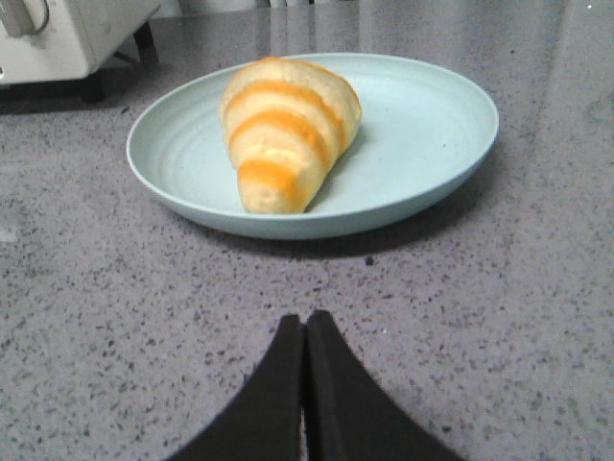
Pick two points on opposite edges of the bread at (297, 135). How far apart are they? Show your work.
Real size ≈ 7.3 cm
Edges: (224, 135), (355, 135)
Size in pixels = 355 − 224 = 131 px
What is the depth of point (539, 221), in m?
0.215
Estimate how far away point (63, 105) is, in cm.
37.6
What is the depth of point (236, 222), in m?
0.196
